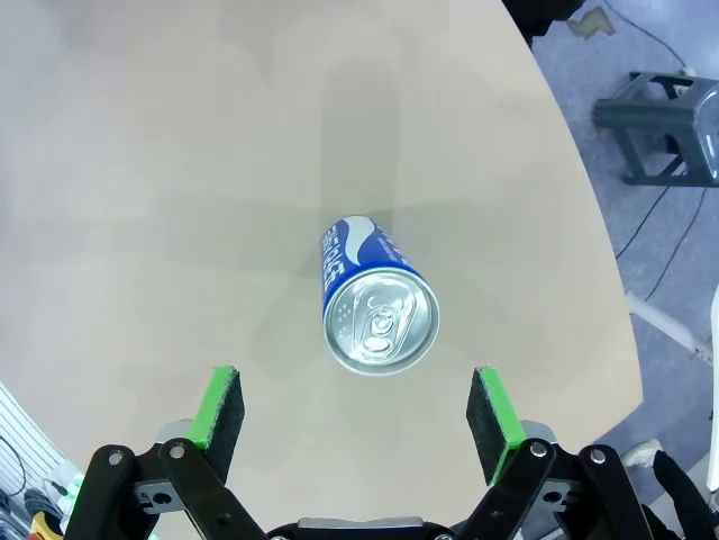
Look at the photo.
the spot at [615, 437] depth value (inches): 62.5
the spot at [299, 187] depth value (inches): 11.1
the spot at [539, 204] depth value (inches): 11.9
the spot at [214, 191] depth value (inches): 10.8
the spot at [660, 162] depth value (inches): 45.5
